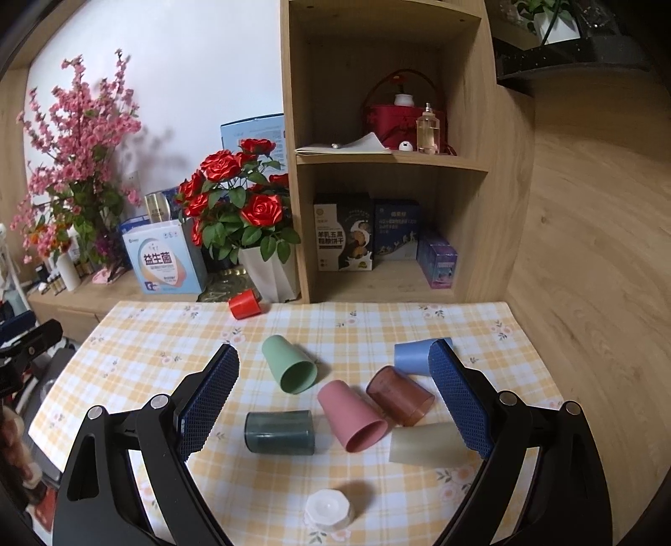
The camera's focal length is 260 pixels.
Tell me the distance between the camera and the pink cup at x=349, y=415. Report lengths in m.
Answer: 0.309 metres
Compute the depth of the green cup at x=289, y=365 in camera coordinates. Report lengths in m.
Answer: 0.385 metres
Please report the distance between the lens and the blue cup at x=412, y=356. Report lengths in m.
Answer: 0.410 metres
